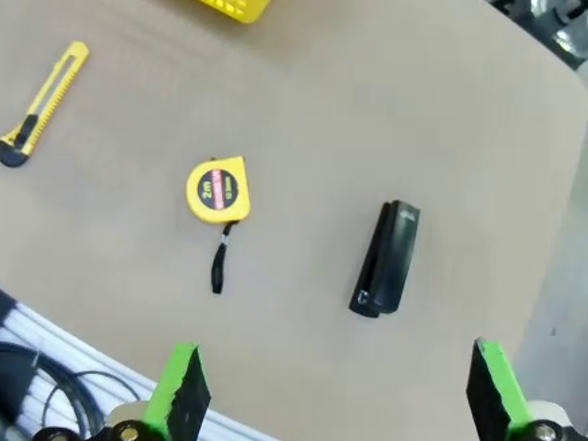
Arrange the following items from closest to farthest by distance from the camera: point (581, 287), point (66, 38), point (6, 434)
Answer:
1. point (66, 38)
2. point (6, 434)
3. point (581, 287)

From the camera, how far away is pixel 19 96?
42.1 cm

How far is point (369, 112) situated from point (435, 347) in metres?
0.256

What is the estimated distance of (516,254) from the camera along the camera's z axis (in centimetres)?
51.5

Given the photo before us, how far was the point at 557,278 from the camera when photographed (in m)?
1.536

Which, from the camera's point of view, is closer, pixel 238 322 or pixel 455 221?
pixel 238 322

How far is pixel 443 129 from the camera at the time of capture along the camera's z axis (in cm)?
51.2

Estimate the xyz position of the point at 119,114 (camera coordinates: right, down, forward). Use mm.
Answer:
(-169, -100, 441)

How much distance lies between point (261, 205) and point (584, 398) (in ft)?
5.547

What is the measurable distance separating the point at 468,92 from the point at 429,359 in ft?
1.002

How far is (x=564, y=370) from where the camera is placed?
151.2 centimetres

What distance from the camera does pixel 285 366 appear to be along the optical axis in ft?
1.467

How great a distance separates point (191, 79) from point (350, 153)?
176mm

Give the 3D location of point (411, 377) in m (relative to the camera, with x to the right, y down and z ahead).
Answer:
(0.117, 0.162, 0.471)

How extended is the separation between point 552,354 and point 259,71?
5.012 feet

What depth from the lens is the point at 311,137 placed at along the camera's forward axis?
0.479m

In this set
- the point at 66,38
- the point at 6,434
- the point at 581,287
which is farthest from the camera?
the point at 581,287

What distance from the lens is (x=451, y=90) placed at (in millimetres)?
521

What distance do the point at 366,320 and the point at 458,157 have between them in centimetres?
20.5

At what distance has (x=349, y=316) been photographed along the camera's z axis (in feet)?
1.527

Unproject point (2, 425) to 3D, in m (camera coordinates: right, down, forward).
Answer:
(-0.362, 0.252, 0.486)

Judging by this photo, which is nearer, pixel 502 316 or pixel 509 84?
pixel 502 316
